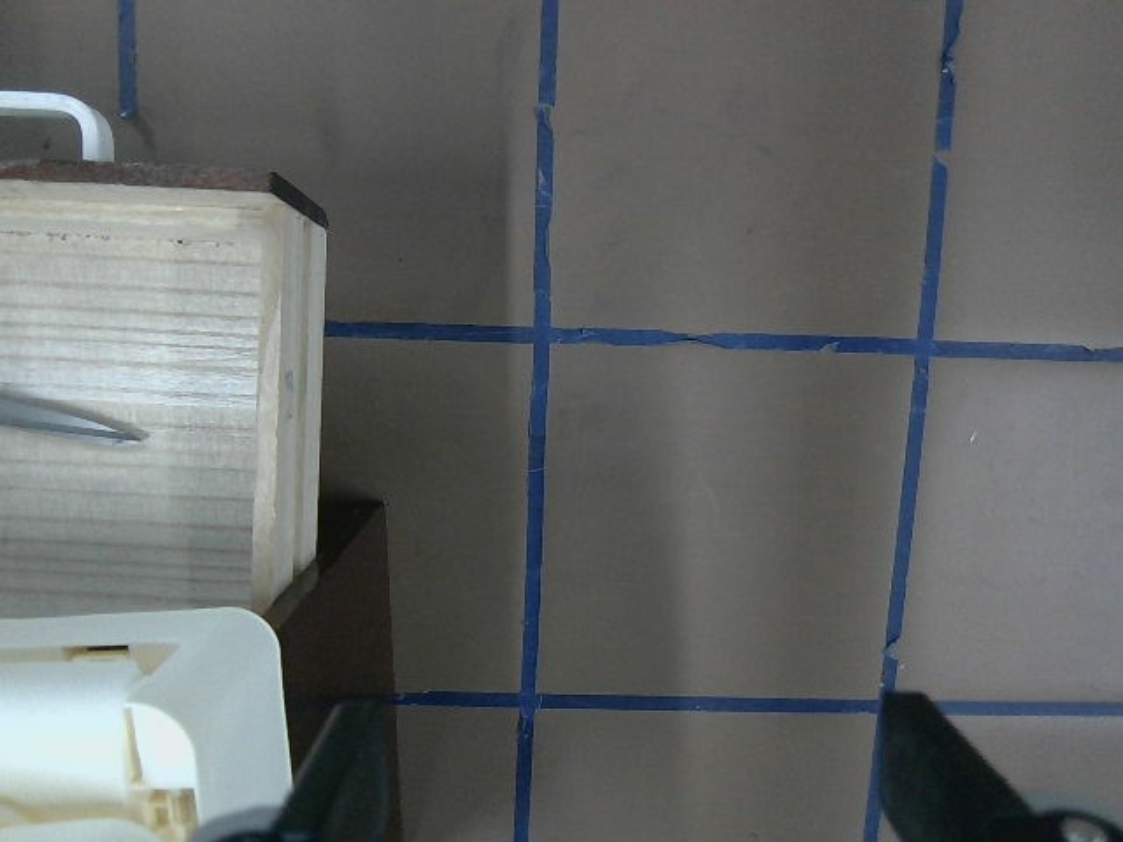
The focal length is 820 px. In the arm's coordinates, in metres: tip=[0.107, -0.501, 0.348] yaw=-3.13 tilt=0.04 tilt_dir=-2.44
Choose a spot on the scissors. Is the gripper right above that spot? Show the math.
Scissors: pixel (25, 413)
Going straight down, the gripper lands at: (570, 463)
Offset right in the image ≈ -0.259 m
Offset up in the image ≈ 0.048 m
Image right, in the arm's axes = (cos(yaw), sin(yaw)) = (cos(-3.13), sin(-3.13)) = (-1.000, -0.012)
Image up, in the arm's axes = (-sin(yaw), cos(yaw)) = (0.012, -1.000)
Move = offset right × image right + offset up × image up = -0.259 × (-1.000, -0.012) + 0.048 × (0.012, -1.000) = (0.260, -0.045) m
Goal = tip + move = (0.107, -0.501) + (0.260, -0.045) = (0.367, -0.546) m
Length of the move = √(0.260² + (-0.045)²) = 0.264 m
Lined up (within 0.02 m)? 0.264 ≥ 0.02, so no
